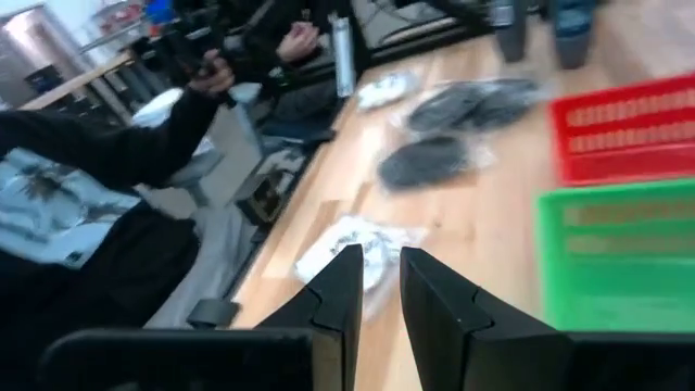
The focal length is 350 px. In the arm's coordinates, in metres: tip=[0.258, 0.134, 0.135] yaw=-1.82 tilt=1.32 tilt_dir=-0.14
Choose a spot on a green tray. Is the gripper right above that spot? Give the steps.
Green tray: pixel (616, 229)
Where the gripper would land: below the picture
Offset right in the picture ≈ 0.122 m
Offset up in the picture ≈ 0.092 m
Picture right, in the arm's axes = (cos(yaw), sin(yaw)) = (cos(-1.82), sin(-1.82)) = (-0.247, -0.969)
Picture up, in the arm's axes = (-sin(yaw), cos(yaw)) = (0.969, -0.247)
Move = offset right × picture right + offset up × picture up = 0.122 × (-0.247, -0.969) + 0.092 × (0.969, -0.247) = (0.059, -0.141) m
New position = tip + move = (0.258, 0.134) + (0.059, -0.141) = (0.317, -0.007) m
Distance to move = √(0.059² + (-0.141)²) = 0.153 m
Lined up (within 0.02 m)? 0.153 ≥ 0.02, so no
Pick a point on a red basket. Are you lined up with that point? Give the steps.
Red basket: pixel (623, 126)
Where the gripper would land: below the picture
Offset right in the picture ≈ 0.184 m
Offset up in the picture ≈ 0.192 m
Picture right, in the arm's axes = (cos(yaw), sin(yaw)) = (cos(-1.82), sin(-1.82)) = (-0.247, -0.969)
Picture up, in the arm's axes = (-sin(yaw), cos(yaw)) = (0.969, -0.247)
Move = offset right × picture right + offset up × picture up = 0.184 × (-0.247, -0.969) + 0.192 × (0.969, -0.247) = (0.141, -0.226) m
New position = tip + move = (0.258, 0.134) + (0.141, -0.226) = (0.399, -0.092) m
Distance to move = √(0.141² + (-0.226)²) = 0.266 m
Lined up (within 0.02 m)? 0.266 ≥ 0.02, so no
